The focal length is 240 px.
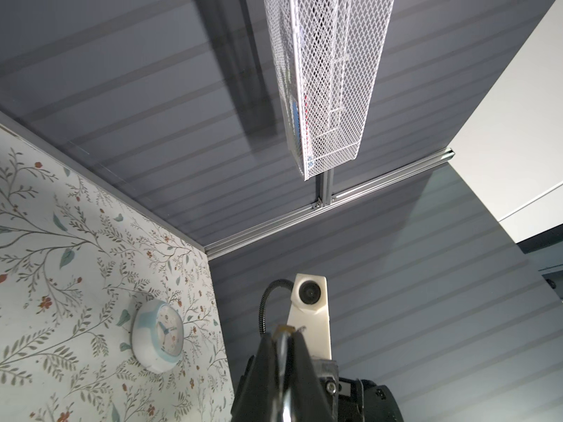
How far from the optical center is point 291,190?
2.407 feet

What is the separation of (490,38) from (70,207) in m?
0.82

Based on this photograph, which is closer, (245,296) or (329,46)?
(329,46)

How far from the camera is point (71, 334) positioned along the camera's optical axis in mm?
279

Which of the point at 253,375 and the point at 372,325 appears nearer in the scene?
the point at 253,375

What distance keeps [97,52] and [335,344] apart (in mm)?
788

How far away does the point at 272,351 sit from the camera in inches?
3.23

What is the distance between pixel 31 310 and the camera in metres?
0.25

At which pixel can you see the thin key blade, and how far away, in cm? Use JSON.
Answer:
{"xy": [283, 379], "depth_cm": 7.7}

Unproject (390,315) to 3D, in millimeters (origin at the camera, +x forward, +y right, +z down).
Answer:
(706, 322, 290)

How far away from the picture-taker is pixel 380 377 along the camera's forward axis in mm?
651

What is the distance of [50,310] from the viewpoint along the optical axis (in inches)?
10.49

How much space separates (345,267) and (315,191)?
255mm

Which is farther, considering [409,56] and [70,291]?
[409,56]

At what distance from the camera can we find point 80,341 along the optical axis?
287 millimetres

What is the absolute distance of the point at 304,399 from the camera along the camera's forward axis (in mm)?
62

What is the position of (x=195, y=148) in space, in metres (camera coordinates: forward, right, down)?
(0.477, -0.174, -0.117)

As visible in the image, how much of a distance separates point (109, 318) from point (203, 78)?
0.36m
